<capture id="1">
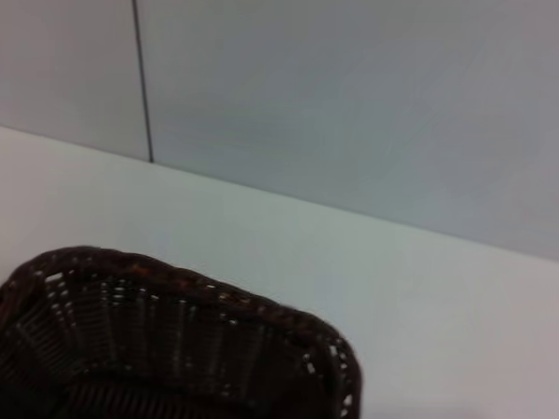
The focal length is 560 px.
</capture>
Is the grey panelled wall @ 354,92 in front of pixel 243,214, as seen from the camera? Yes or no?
Yes.
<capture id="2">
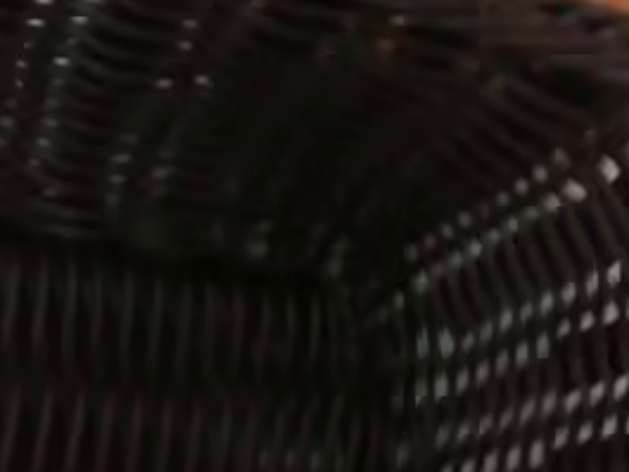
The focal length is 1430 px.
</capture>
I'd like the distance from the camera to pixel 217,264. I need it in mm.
350
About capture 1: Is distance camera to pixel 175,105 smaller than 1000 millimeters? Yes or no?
Yes.
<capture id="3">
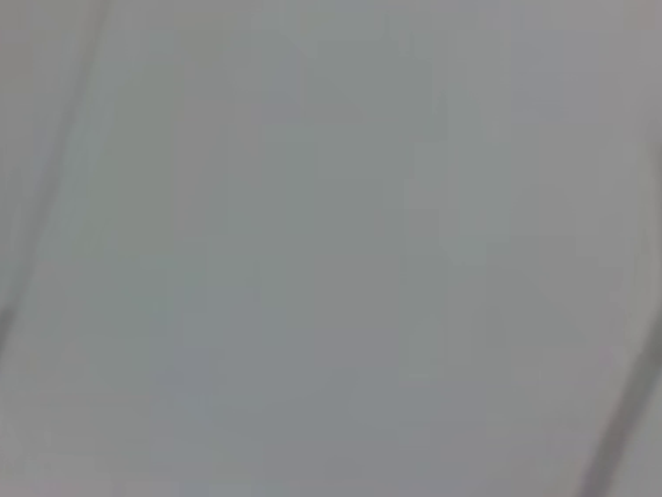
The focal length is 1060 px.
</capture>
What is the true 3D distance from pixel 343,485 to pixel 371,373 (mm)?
59
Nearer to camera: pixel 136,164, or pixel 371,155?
pixel 371,155
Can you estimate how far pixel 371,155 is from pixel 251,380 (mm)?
138
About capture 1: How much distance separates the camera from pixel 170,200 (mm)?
506
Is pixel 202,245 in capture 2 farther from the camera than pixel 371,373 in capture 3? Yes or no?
No.
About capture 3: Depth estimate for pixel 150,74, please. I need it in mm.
615
